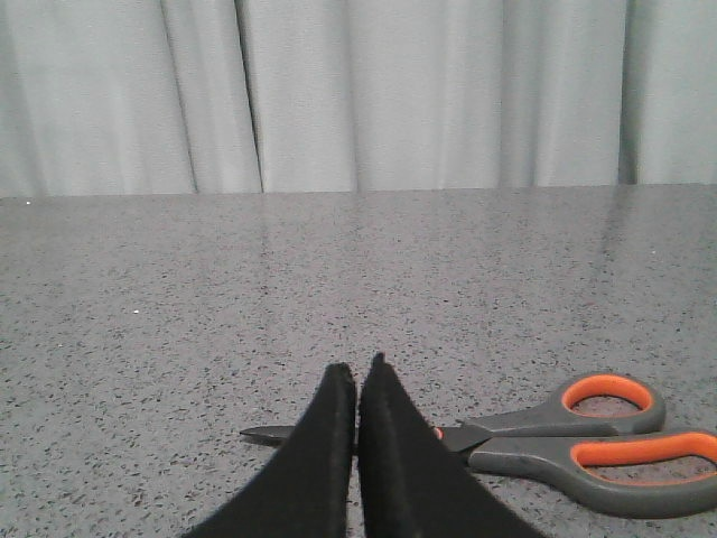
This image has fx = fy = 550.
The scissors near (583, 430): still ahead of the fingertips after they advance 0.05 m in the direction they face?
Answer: yes
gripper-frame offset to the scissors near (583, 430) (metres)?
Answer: 0.096 m right; 0.083 m down; 0.094 m forward
